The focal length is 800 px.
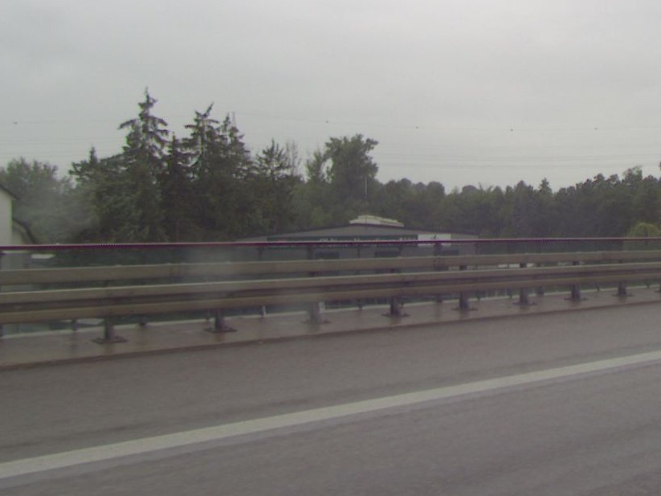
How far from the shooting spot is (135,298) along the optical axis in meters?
9.38

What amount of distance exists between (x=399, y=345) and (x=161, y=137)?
6204cm

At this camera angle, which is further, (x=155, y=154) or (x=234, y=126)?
(x=234, y=126)

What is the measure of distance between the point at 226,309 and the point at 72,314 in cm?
188

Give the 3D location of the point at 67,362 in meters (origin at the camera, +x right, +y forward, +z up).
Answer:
(-2.51, 8.32, -1.07)

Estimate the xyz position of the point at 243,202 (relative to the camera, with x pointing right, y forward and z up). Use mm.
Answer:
(-8038, 78357, 4182)

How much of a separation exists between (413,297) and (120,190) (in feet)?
144

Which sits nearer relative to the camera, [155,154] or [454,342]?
[454,342]

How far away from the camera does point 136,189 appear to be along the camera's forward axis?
57.2 meters

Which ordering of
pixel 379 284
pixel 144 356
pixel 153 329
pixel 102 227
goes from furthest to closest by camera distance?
pixel 102 227, pixel 379 284, pixel 153 329, pixel 144 356

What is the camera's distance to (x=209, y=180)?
68.0 metres

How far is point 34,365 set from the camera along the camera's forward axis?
8.10 metres

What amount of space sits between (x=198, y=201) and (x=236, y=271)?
5643 cm

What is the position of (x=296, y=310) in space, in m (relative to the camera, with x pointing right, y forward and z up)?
(-0.44, 11.54, -0.85)

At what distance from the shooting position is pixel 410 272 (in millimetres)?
11310

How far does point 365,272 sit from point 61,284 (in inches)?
171

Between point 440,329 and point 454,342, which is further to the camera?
point 440,329

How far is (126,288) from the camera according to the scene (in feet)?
30.4

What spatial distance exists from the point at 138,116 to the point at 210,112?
221 inches

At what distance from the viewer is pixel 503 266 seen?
14.0 m

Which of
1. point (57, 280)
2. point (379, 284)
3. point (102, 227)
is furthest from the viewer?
point (102, 227)

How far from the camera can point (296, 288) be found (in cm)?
1047

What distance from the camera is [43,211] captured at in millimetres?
50061
